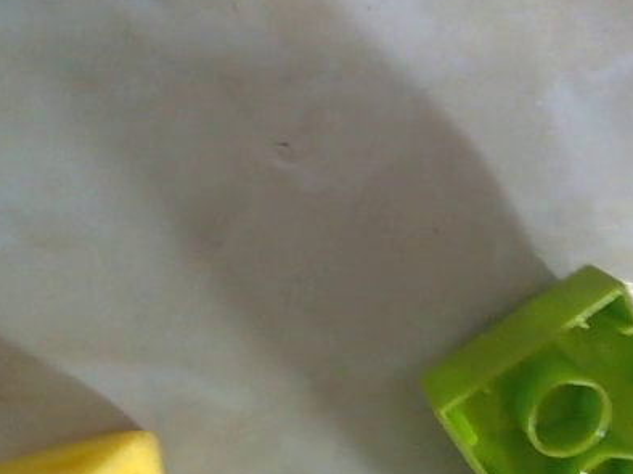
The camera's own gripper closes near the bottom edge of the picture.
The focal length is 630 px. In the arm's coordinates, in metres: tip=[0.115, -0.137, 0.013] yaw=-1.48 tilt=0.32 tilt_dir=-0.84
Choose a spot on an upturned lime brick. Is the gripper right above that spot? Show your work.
Upturned lime brick: at (553, 426)
Where the gripper would land: (393, 442)
Offset right in the picture ~ 0.023 m
Offset up in the picture ~ 0.003 m
Picture right, in the arm's axes = (cos(yaw), sin(yaw)) = (cos(-1.48), sin(-1.48)) = (0.091, -0.996)
Picture up, in the arm's axes = (-sin(yaw), cos(yaw)) = (0.996, 0.091)
Move = offset right * picture right + offset up * picture up = 0.023 * (0.091, -0.996) + 0.003 * (0.996, 0.091) = (0.005, -0.023) m
Target = tip + move = (0.115, -0.137) + (0.005, -0.023) = (0.120, -0.160) m
Distance to move = sqrt(0.005**2 + (-0.023)**2) = 0.024 m
Lined up (within 0.02 m)? 0.024 >= 0.02, so no
